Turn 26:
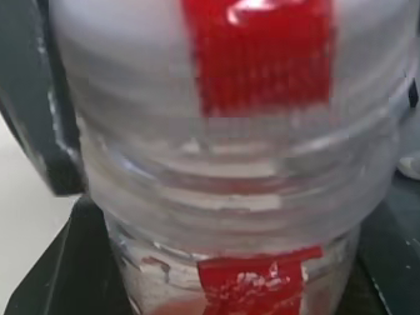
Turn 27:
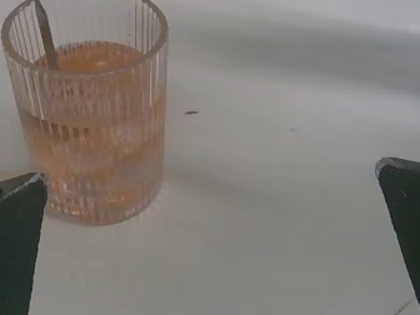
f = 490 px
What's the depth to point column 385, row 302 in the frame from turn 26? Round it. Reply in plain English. That's 6 cm.
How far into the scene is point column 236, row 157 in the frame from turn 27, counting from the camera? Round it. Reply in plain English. About 28 cm from the camera.
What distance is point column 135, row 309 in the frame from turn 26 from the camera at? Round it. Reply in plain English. It's roughly 7 cm from the lens.
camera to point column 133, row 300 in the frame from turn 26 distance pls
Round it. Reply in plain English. Somewhere near 6 cm.
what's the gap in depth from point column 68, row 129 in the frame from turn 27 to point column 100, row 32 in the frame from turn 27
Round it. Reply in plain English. Just about 3 cm.
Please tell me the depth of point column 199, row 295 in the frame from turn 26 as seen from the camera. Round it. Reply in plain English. Looks like 6 cm.
